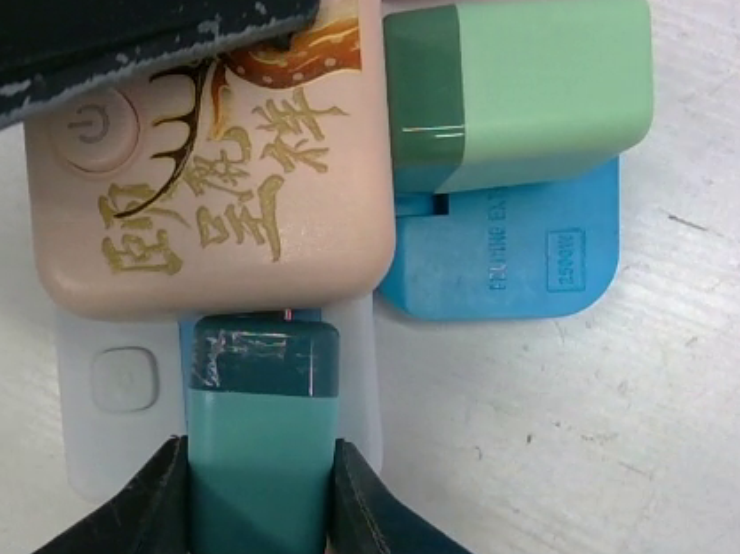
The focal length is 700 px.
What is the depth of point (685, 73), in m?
0.169
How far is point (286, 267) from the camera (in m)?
0.109
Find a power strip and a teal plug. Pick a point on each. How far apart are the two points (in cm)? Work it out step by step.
Power strip: pixel (119, 382), depth ≈ 20.4 cm
Teal plug: pixel (256, 418), depth ≈ 12.4 cm
Difference in the image plane ≈ 4.1 cm
Depth difference = 20.4 - 12.4 = 8.0 cm
Distance = √(difference in the image plane² + depth difference²) = √(4.1² + 8.0²) = 9.0 cm
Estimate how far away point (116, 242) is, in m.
0.109
